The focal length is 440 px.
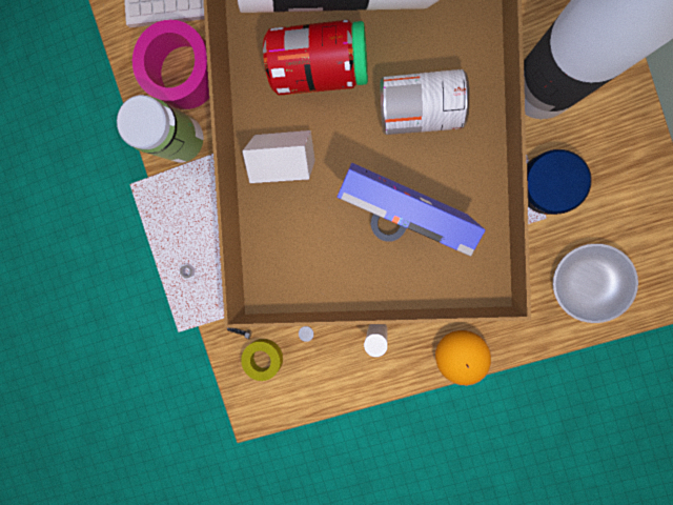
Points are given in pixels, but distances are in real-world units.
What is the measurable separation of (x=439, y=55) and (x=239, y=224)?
37.6cm

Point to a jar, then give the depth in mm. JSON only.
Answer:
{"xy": [315, 57], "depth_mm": 554}

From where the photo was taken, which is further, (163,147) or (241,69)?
(241,69)

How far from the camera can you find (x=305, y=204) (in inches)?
25.57

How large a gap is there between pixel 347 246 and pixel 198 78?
31.6cm

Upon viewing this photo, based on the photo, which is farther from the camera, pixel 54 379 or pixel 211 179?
pixel 54 379

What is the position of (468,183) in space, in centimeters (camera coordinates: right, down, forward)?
(18.6, -9.7, 61.9)

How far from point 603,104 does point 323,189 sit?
39.8 cm

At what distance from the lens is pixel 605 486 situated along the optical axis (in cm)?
123.1

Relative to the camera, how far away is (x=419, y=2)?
536mm

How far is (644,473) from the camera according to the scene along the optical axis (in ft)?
3.99

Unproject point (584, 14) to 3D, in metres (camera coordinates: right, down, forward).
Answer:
(0.213, -0.205, 0.377)

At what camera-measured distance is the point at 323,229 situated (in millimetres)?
648

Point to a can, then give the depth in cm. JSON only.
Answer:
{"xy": [557, 182], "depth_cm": 57.3}

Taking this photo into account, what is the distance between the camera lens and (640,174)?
0.59 meters

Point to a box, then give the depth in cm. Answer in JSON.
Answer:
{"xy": [280, 157], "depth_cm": 57.6}

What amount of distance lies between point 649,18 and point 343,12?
40.0 cm

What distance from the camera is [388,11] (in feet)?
2.03

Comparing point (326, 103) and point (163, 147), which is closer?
point (163, 147)

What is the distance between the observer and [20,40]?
137.5cm
